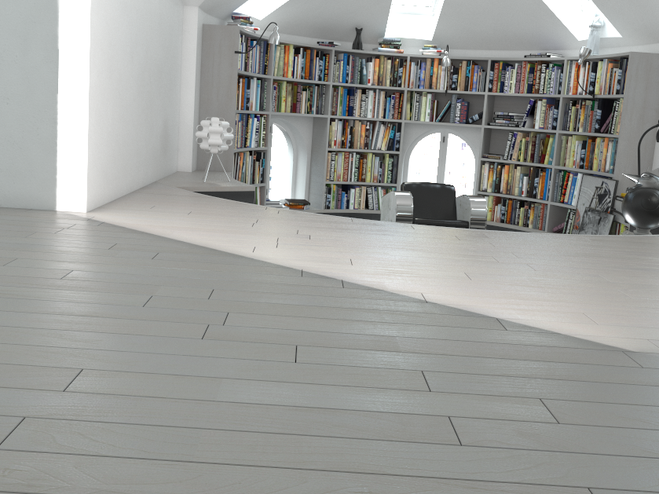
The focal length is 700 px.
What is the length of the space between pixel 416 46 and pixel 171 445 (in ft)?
25.6

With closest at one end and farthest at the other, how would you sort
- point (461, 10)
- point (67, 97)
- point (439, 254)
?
point (439, 254), point (67, 97), point (461, 10)

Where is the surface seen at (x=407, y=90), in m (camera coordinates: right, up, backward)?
(0.94, 1.89, -8.39)

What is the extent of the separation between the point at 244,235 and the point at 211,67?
3459mm

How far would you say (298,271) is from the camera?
2.76m

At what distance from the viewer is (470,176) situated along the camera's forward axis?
33.3m

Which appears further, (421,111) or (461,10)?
(421,111)

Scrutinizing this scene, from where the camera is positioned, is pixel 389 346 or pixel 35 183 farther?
pixel 35 183

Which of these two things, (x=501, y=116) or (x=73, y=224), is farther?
(x=501, y=116)

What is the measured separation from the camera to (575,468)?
52.9 inches

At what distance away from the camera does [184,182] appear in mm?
5469

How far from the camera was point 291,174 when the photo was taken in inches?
733

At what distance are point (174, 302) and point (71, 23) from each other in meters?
2.10

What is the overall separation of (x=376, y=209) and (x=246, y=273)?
5.94 meters

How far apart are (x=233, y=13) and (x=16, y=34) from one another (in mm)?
3604

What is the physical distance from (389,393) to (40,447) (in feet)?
2.48

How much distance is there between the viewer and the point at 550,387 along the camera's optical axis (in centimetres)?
174

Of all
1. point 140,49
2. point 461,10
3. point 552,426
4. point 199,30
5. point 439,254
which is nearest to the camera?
point 552,426

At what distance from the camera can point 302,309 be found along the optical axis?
2.24 m

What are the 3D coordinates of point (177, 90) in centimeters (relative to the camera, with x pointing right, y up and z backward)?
(-134, 138, -605)

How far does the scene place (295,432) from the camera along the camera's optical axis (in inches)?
55.0

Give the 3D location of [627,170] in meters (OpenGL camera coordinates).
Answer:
(2.83, 0.74, -6.70)

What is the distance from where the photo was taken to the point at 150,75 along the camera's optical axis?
4.99 metres
